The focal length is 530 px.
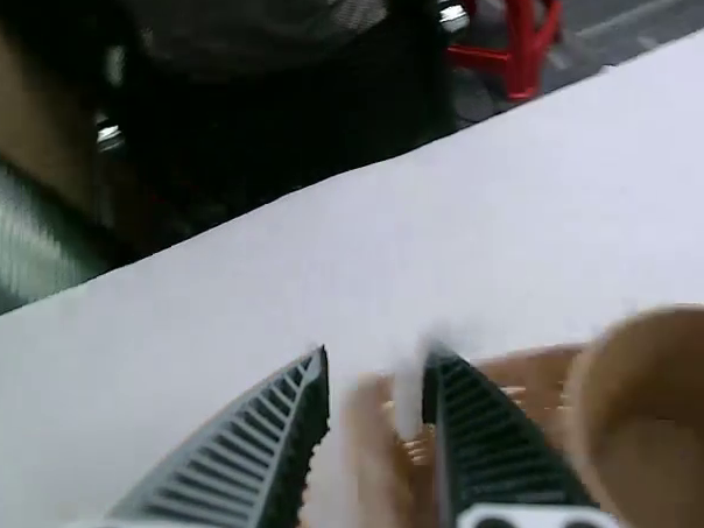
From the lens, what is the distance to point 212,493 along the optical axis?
0.274 feet

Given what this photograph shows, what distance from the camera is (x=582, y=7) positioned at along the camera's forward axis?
1359 mm

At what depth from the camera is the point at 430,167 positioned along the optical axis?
372 mm

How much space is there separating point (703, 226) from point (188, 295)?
33.3 centimetres

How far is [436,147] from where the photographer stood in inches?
14.84

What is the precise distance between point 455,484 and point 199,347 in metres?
0.29

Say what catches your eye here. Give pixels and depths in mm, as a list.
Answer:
- red stool [515,28]: 1043 mm

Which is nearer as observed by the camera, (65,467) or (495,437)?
(495,437)

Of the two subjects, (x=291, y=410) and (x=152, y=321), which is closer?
(x=291, y=410)

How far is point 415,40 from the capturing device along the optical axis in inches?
23.20

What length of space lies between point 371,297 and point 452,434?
249 mm

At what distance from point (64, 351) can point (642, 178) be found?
398 mm

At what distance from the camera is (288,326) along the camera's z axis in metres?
0.35

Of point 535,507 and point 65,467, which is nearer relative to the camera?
point 535,507

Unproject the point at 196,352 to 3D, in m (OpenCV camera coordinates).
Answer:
(-0.102, 0.058, 0.349)

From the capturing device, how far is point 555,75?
129.5 cm

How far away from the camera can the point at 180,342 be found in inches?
13.87

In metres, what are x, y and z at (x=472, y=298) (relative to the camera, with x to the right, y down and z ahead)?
(0.076, 0.022, 0.334)
